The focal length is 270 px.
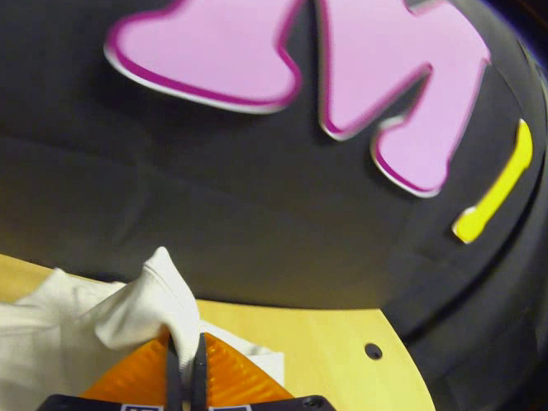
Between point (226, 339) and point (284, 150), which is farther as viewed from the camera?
point (226, 339)

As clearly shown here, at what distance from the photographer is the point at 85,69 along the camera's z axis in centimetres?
11.7

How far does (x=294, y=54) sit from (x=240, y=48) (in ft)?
0.117

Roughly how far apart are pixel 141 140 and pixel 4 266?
1.080 ft

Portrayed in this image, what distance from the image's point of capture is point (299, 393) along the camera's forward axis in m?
0.296

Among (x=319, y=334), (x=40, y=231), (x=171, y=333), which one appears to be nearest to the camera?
(x=171, y=333)

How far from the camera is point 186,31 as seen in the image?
4.68 inches

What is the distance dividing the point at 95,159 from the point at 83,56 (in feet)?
0.311

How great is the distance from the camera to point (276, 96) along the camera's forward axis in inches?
6.55

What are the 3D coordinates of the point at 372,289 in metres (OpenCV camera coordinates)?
(0.202, 0.174, 0.467)

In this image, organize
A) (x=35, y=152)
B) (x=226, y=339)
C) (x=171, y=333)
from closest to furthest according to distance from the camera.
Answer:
(x=171, y=333) → (x=35, y=152) → (x=226, y=339)

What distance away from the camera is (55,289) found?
0.792ft

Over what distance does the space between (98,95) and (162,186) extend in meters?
0.100

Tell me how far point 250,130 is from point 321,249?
194 mm

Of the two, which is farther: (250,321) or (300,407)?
(250,321)

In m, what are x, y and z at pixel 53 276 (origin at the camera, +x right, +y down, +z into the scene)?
(-0.293, 0.112, 0.254)

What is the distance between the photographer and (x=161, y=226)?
0.240 meters

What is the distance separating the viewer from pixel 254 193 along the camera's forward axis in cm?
23.0

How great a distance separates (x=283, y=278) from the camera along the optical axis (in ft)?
1.171

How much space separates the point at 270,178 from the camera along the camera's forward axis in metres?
0.221

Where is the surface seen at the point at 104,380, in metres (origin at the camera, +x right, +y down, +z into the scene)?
(-0.057, 0.076, 0.063)

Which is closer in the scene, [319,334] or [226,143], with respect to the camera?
[226,143]

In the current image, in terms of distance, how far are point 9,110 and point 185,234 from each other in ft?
0.705
